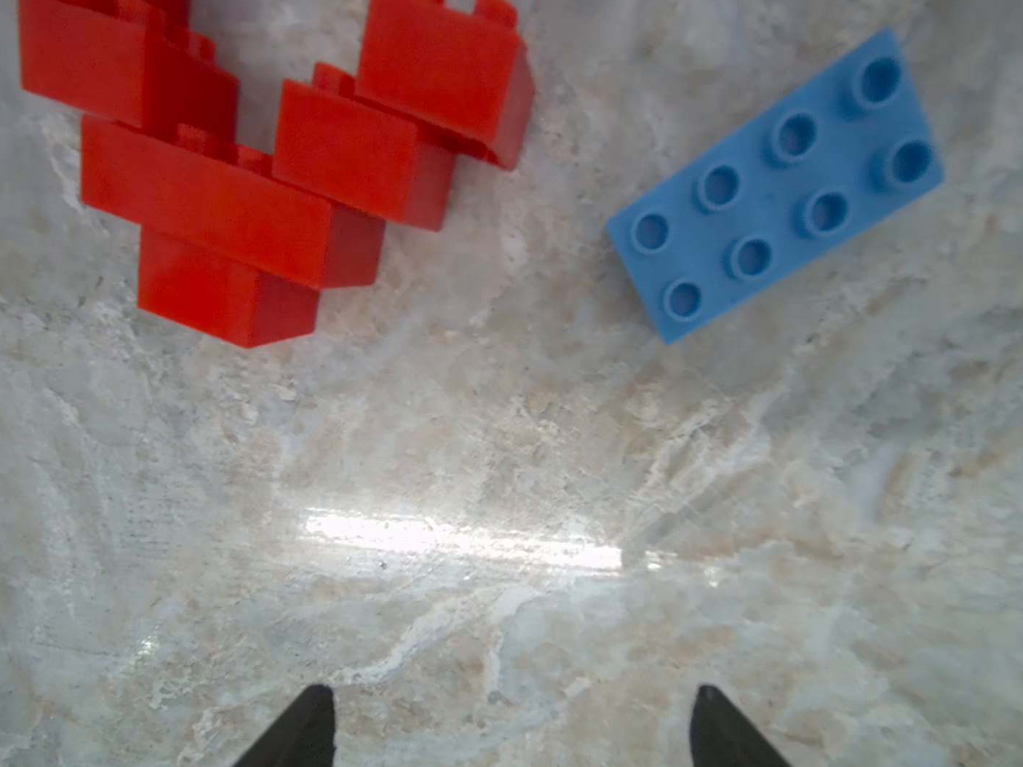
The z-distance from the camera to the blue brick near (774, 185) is 0.108 m.
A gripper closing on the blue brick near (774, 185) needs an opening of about 0.032 m.
